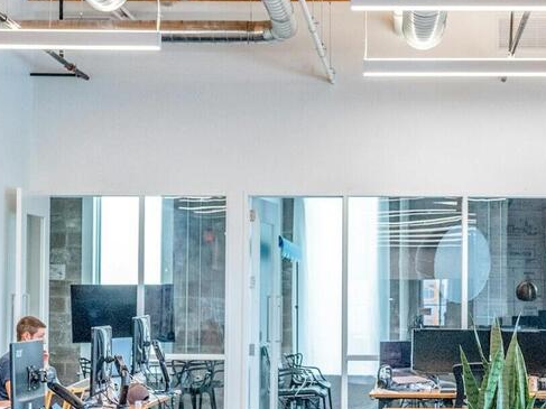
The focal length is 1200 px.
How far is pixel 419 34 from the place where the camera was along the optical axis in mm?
10203

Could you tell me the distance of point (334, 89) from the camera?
11.3 m

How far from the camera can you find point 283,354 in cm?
1178

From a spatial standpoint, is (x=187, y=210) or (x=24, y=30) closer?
(x=24, y=30)

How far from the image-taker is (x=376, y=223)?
11317 millimetres

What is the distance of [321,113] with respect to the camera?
1133 cm

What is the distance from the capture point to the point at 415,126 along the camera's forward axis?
1125cm

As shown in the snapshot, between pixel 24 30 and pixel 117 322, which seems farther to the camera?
pixel 117 322

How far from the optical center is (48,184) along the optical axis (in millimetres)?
11523

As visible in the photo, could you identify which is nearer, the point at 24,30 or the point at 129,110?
the point at 24,30

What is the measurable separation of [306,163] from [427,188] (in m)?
1.16

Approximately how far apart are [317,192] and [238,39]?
1.59 meters

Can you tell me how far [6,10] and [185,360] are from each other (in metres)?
3.54

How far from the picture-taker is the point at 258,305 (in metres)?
11.4

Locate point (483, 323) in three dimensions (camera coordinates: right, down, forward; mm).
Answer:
(1961, 1106, 11077)

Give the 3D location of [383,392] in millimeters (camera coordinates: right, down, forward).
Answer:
(800, 1360, 8624)

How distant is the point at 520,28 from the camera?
1017 centimetres

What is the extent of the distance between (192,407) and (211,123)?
2.66m

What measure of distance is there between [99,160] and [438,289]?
3.41 meters

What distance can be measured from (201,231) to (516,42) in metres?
3.38

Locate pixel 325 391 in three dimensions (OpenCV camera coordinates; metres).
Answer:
(0.52, 1.85, 11.86)
